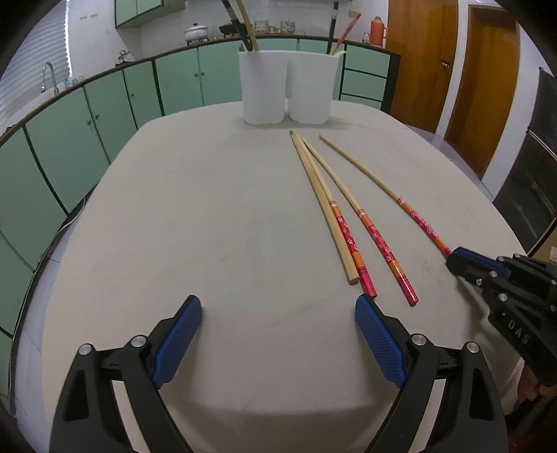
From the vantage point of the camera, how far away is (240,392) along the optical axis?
9.0cm

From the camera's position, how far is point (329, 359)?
0.102 meters

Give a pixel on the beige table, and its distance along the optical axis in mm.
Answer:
(209, 227), 163 mm

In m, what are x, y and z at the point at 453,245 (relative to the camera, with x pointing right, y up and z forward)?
(0.167, -0.008, 0.153)

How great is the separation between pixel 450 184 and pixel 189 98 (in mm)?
2037

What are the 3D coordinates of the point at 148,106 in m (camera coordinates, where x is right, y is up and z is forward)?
(-1.147, 1.152, 1.367)

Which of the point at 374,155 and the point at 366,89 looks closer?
the point at 374,155

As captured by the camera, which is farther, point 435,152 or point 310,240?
point 435,152

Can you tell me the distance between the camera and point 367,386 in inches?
3.53

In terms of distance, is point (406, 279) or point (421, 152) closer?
point (406, 279)

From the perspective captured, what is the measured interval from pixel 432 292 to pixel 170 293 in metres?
0.187

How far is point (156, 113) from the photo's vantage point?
1.511 metres

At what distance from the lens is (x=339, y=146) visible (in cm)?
25.7

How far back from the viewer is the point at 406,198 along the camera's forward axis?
0.634 ft

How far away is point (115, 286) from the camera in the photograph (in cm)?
12.5

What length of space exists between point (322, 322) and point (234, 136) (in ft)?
0.855

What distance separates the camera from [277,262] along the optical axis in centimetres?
14.3

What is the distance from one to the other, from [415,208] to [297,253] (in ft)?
0.449
